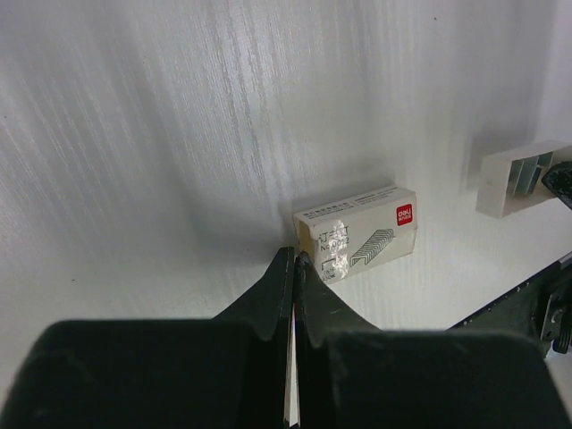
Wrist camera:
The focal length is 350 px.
Taking depth into account, the point at [83, 276] and the point at [323, 113] are 0.10m apart.
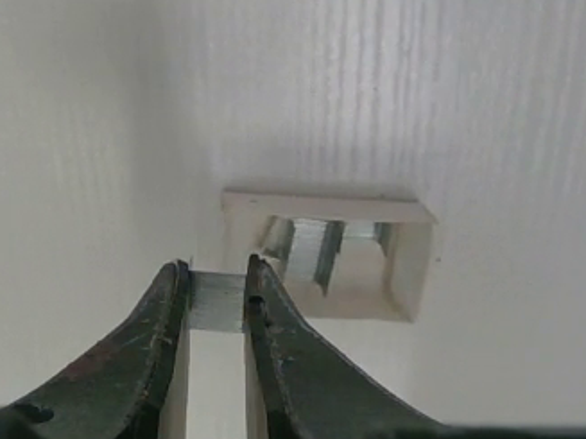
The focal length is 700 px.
Taking depth into account, the point at [79, 122] and the point at [352, 151] are 0.07m apart.
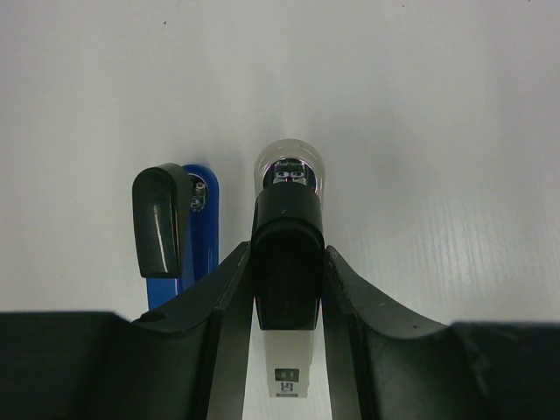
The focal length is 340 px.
Taking depth into account, the point at [379, 61] and the point at [389, 298] are 0.19m apart.
